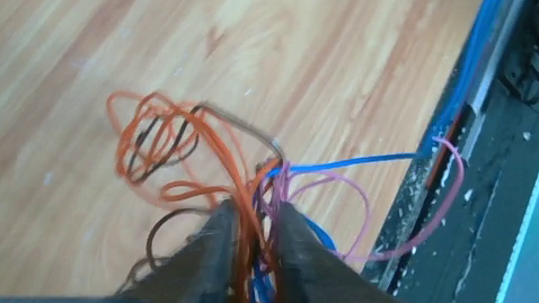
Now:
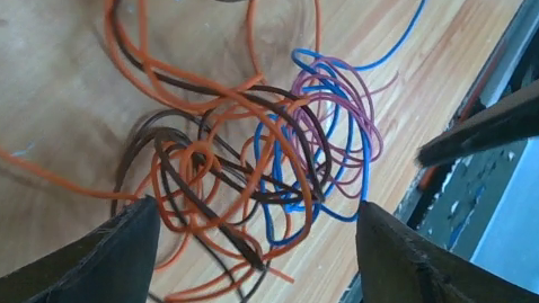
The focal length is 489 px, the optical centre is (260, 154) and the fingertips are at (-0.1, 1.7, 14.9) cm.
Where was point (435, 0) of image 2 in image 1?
[360, 55]
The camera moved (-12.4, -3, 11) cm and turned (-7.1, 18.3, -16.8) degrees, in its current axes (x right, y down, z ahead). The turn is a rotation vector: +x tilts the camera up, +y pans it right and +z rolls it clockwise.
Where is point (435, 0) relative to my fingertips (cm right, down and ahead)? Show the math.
In image 1: (360, 55)
Lens distortion: small
With the camera's turn undone = (360, 55) rotated by (7.1, -18.3, 16.8) degrees = (238, 4)
Disparity in x = 238 - 435 = -197 px
Pixels from centre = 238 - 260 = -22 px
Depth = (focal length * move right - pixels from centre * move ahead) / disparity = (489 * (-12.4) - (-22) * 11) / (-197) = (-6063.6 - (-242)) / (-197) = -5821.6 / (-197) = 29.6 cm
Right of the camera: about 10.7 cm
Down from the camera: about -9.4 cm
From the fingertips = (right, down, depth) - fingertips = (10.7, -9.4, 29.6) - (-0.1, 1.7, 14.9) = (10.8, -11.1, 14.7) cm
Would the fingertips close on that exact spot? no
